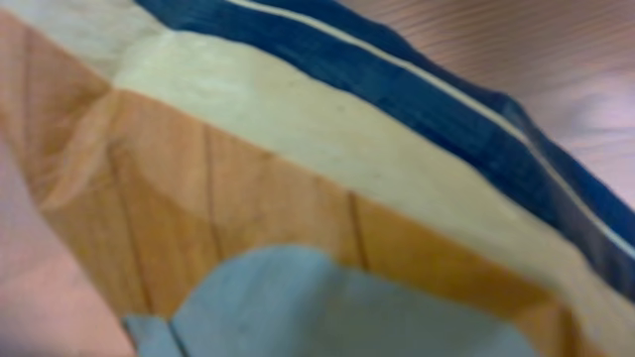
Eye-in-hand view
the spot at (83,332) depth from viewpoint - 32.4 centimetres.
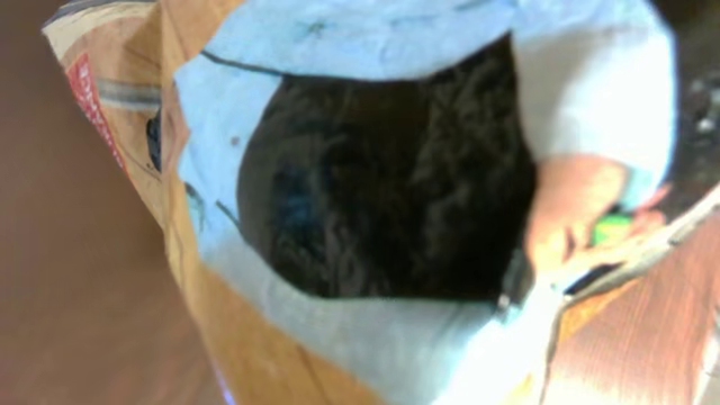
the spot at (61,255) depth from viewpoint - 26.7 centimetres.
